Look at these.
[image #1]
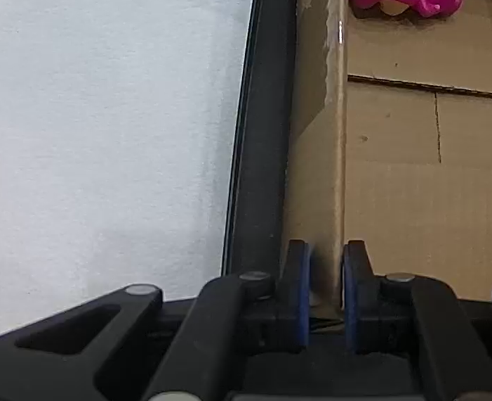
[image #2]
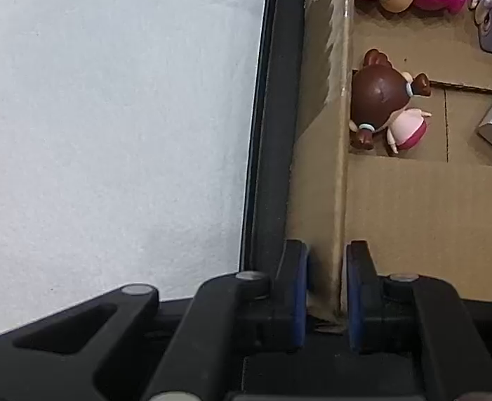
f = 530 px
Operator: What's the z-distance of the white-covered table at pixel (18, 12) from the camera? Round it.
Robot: 0.26 metres
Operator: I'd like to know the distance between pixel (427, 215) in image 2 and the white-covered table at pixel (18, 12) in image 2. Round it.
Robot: 0.24 metres
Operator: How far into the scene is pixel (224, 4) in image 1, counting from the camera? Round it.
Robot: 0.26 metres
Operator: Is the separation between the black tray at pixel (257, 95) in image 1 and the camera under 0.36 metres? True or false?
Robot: true
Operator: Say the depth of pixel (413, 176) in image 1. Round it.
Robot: 0.24 metres
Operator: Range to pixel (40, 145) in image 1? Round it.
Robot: 0.24 metres
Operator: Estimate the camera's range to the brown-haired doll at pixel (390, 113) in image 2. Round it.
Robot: 0.22 metres
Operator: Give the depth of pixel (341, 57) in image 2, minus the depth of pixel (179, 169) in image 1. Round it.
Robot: -0.09 metres
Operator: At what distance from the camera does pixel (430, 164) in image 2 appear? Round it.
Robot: 0.23 metres
